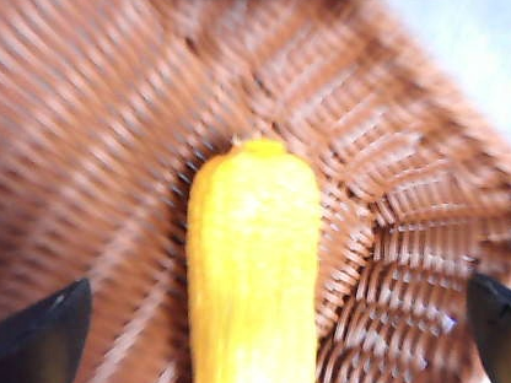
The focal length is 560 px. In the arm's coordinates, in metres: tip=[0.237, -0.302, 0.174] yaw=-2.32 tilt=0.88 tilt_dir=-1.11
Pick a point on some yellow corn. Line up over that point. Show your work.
Yellow corn: pixel (253, 305)
Where the gripper would land: (198, 346)
Error right in the image ~ 0.015 m
Error up in the image ~ 0.013 m
Image right, in the arm's axes = (cos(yaw), sin(yaw)) = (cos(-2.32), sin(-2.32)) = (-0.681, -0.732)
Image up, in the arm's axes = (-sin(yaw), cos(yaw)) = (0.732, -0.681)
Move = error right * image right + error up * image up = 0.015 * (-0.681, -0.732) + 0.013 * (0.732, -0.681) = (-0.001, -0.020) m
Goal = tip + move = (0.237, -0.302) + (-0.001, -0.020) = (0.236, -0.322) m
Length of the move = sqrt((-0.001)**2 + (-0.020)**2) = 0.02002 m
Already lined up (within 0.02 m)? 0.02002 >= 0.02, so no
